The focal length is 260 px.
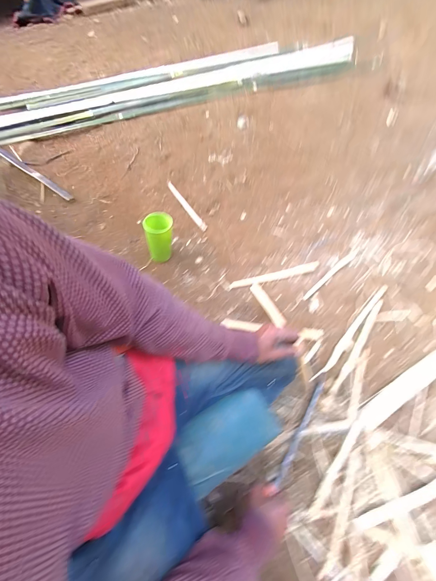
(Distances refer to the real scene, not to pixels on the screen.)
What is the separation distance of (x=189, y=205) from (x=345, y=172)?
556mm

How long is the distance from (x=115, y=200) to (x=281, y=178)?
58.7 cm

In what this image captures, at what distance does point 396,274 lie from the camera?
2.379ft

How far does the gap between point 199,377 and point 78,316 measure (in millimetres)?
275

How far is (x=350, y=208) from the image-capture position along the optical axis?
828 millimetres

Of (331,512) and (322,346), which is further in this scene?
(322,346)

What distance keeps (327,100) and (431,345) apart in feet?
3.380

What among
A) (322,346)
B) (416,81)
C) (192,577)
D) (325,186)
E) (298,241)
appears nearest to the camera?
(192,577)

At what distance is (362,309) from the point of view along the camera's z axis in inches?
27.00

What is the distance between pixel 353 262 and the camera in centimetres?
74.8

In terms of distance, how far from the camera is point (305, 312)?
0.706 meters

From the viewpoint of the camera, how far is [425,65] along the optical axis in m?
1.185

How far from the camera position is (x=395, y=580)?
45.0 centimetres

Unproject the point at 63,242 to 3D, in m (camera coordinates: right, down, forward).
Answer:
(-0.144, -0.045, 0.239)

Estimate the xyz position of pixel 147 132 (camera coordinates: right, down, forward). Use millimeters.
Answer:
(-271, -606, 984)

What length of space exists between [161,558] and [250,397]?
278 millimetres

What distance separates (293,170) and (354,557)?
3.300ft

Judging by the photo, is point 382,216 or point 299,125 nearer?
point 382,216

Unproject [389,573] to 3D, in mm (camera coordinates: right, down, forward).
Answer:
(303, 500, 453)

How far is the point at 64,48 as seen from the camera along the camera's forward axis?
1297 millimetres

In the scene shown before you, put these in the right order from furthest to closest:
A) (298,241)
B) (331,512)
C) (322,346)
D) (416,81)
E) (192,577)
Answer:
(416,81) > (298,241) > (322,346) > (331,512) > (192,577)

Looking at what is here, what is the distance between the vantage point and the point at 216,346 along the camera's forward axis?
450 millimetres

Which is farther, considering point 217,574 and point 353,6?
point 353,6
